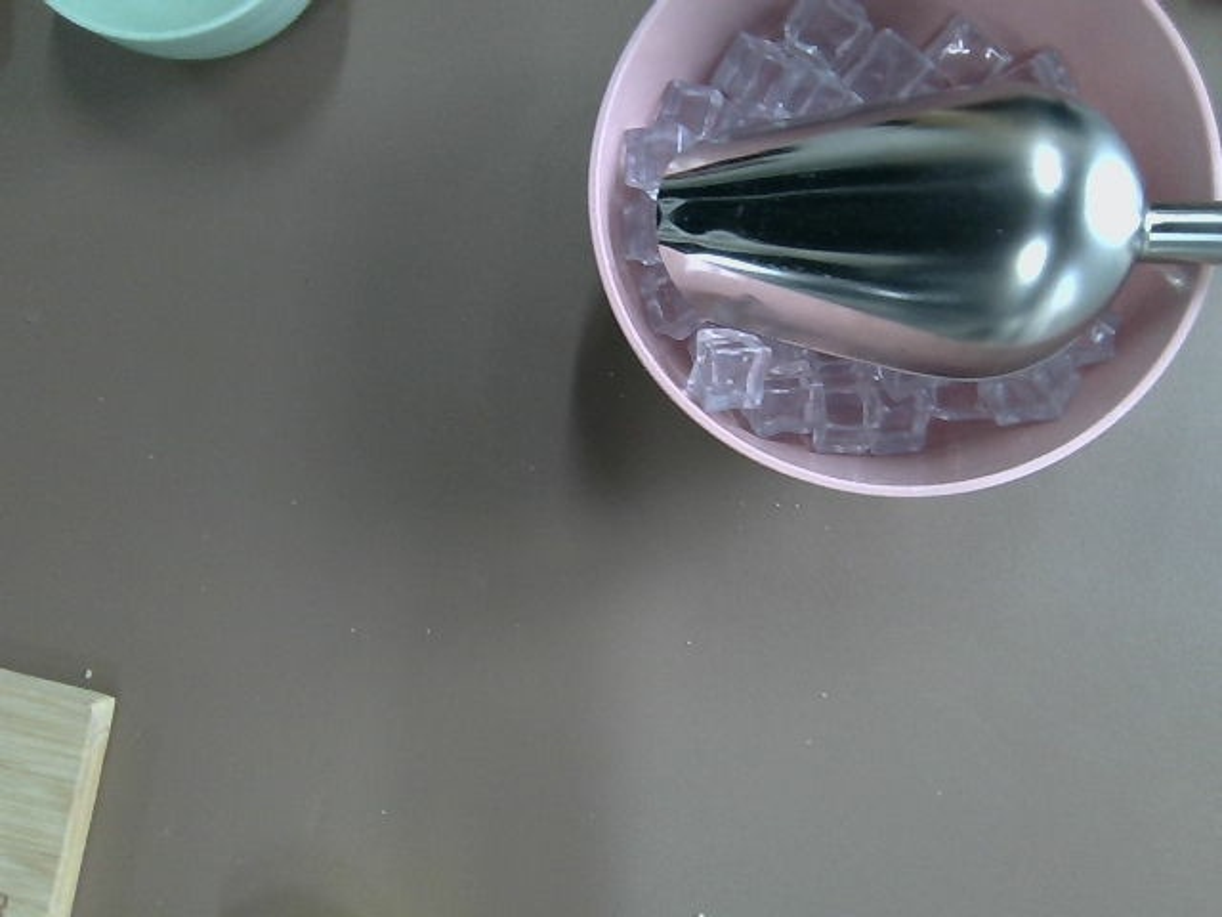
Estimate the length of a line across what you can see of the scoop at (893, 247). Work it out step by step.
True size ≈ 14.4 cm
Endpoints: (678, 286), (1146, 203)
Apparent size = sqrt((1146 - 678)^2 + (286 - 203)^2) = 475 px
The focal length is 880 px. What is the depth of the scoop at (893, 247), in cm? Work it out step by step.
Distance from the camera = focal length * true size / apparent size = 880 * 14.4 / 475 = 26.7 cm
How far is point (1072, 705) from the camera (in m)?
0.366
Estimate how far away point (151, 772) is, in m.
0.382
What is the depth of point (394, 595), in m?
0.382
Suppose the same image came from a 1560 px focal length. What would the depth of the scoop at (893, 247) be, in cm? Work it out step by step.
Distance from the camera = focal length * true size / apparent size = 1560 * 14.4 / 475 = 47.3 cm
